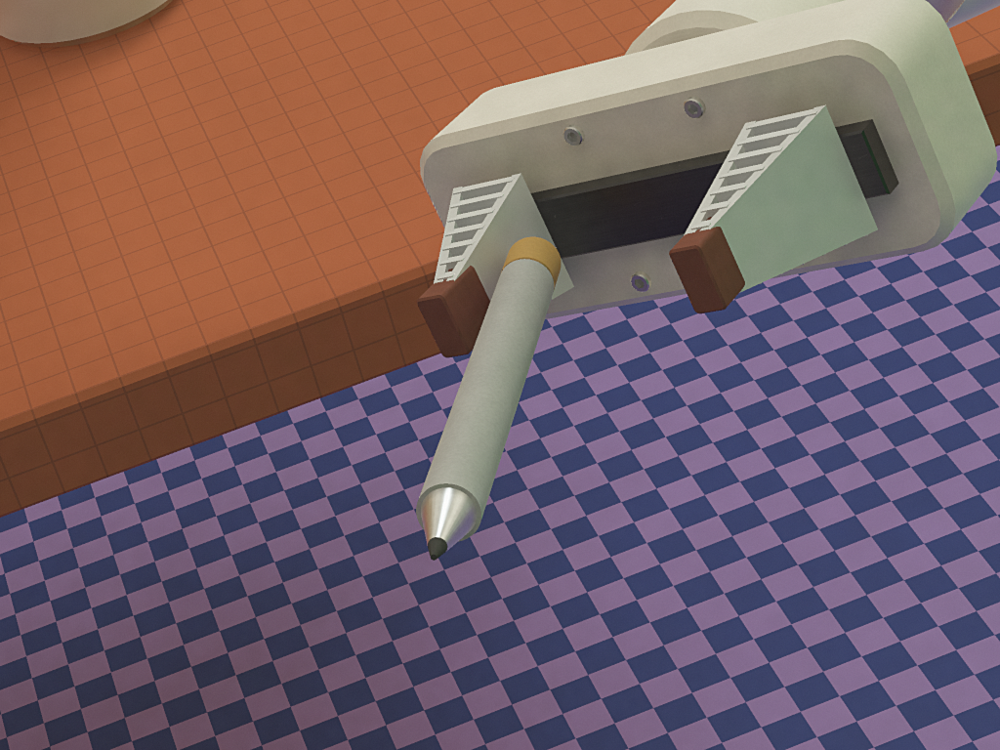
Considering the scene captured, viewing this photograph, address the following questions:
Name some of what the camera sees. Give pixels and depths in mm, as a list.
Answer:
- marker (487, 396): 555 mm

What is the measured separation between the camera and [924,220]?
1.977 ft

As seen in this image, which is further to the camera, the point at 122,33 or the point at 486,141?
the point at 122,33

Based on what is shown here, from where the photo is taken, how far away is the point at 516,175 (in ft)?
2.12

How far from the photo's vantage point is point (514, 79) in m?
0.87

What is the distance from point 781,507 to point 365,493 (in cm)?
34.0

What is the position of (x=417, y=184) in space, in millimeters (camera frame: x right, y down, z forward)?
(-25, -57, 827)

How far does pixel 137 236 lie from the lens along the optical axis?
84.0 centimetres

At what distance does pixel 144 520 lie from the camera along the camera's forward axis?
2.21 metres

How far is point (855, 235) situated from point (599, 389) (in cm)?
161.9

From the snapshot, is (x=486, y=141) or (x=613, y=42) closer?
(x=486, y=141)

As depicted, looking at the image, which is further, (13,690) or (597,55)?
(13,690)

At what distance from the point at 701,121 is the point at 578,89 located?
0.04 meters

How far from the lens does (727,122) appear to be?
24.21 inches

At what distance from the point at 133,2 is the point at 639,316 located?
136.0cm

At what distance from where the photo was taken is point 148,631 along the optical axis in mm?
2095

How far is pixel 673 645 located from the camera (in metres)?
1.94

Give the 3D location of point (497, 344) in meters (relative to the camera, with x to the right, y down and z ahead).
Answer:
(-0.001, -0.006, 0.577)
